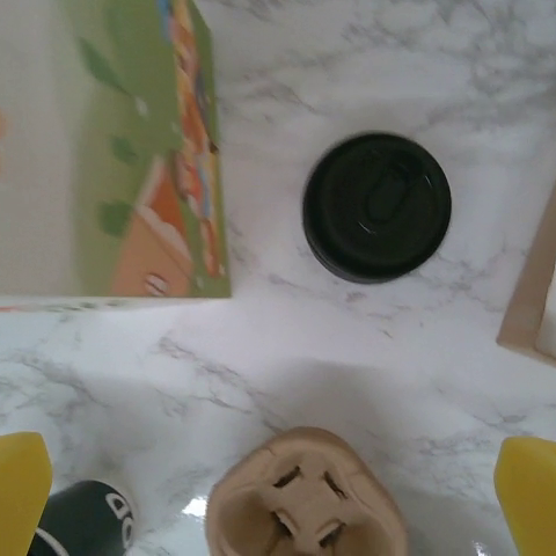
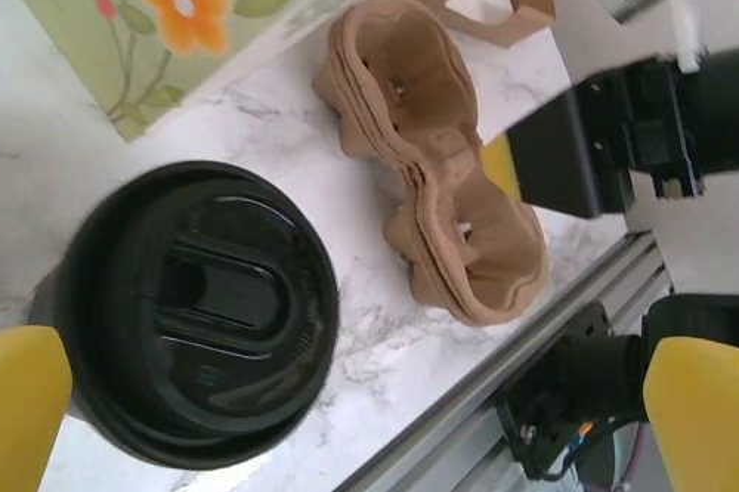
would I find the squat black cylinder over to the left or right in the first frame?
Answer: right
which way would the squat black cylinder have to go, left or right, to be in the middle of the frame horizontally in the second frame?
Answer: right
